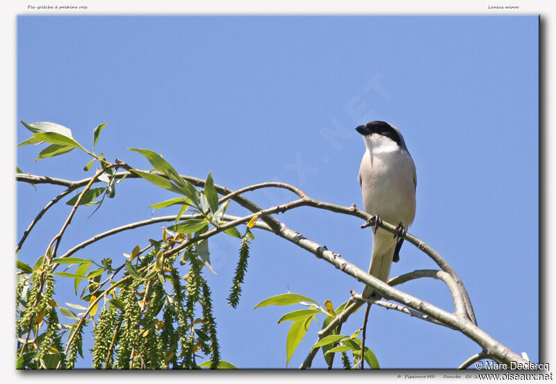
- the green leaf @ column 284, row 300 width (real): 0.5 inches
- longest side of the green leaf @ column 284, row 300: 2.6 inches
